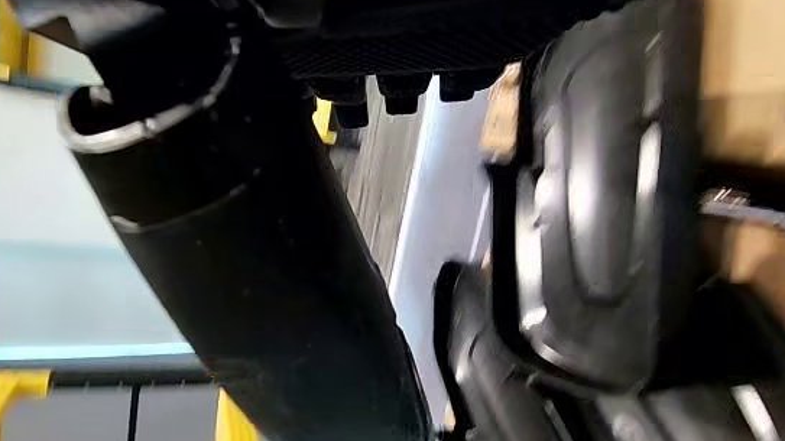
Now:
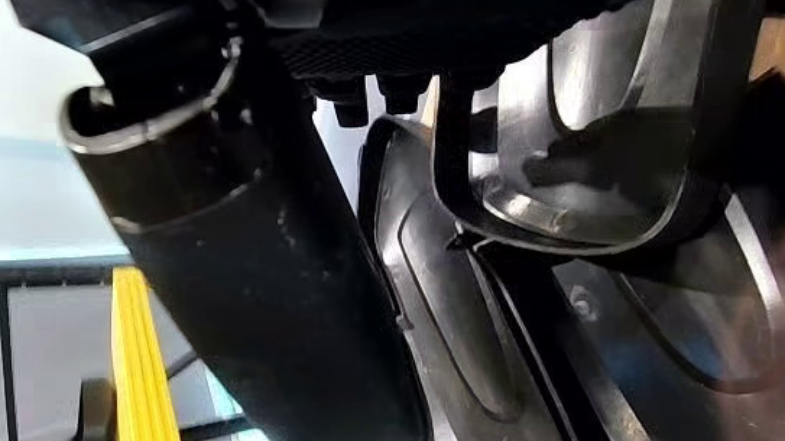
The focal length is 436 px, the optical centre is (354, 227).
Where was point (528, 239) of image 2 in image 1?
[566, 378]
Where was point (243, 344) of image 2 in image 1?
on the gripper
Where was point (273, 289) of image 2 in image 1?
on the gripper
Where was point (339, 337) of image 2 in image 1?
on the gripper
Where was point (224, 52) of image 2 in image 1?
on the gripper
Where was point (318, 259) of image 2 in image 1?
on the gripper
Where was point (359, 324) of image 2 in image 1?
on the gripper
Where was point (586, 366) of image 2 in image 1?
out of view
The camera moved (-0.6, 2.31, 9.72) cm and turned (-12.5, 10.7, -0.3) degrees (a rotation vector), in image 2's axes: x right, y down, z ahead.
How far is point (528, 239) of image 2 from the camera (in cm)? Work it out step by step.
Match in image 1: (566, 378)
Lens distortion: small
With the camera's turn undone = (566, 378) rotated by (12.5, -10.7, 0.3) degrees = (465, 272)
Parallax in x = 465 − 528 = -63 px
Pixels from centre = 465 − 354 = 111 px
Depth = (focal length × move right − pixels from centre × move ahead) ÷ parallax = (436 × (-0.6) − 111 × 9.72) ÷ (-63) = (-261.6 − 1078.92) ÷ (-63) = -1340.52 ÷ (-63) = 21.3 cm
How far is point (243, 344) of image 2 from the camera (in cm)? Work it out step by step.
Match in image 1: it moves with the camera, so can't triangulate
Estimated depth ≈ 6.9 cm
